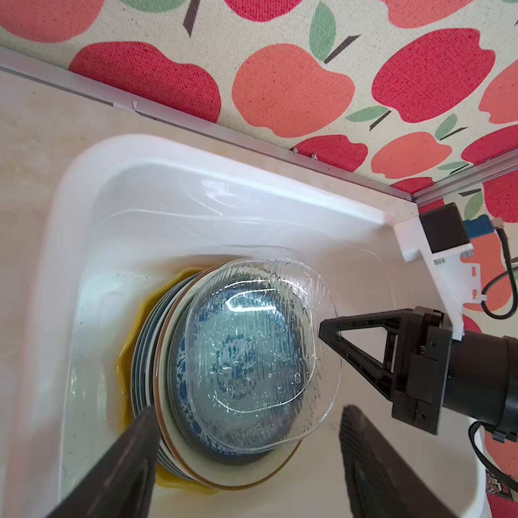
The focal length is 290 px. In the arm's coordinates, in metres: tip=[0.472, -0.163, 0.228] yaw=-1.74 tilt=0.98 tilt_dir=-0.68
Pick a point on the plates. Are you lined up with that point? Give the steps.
Plates: pixel (146, 356)
Spot straight below the gripper: (122, 386)
Gap right in the image ~ 0.011 m
Gap up in the image ~ 0.020 m
Image right, in the arm's axes = (cos(yaw), sin(yaw)) = (cos(-1.74), sin(-1.74)) = (-0.168, -0.986)
Image up, in the arm's axes = (-sin(yaw), cos(yaw)) = (0.986, -0.168)
Move = gap right * image right + gap up * image up = 0.011 * (-0.168, -0.986) + 0.020 * (0.986, -0.168) = (0.018, -0.014) m
Target = tip + move = (0.472, -0.163) + (0.018, -0.014) = (0.490, -0.177) m
Length of the move = sqrt(0.018**2 + (-0.014)**2) = 0.023 m
Lined up (within 0.02 m)? 0.023 >= 0.02, so no
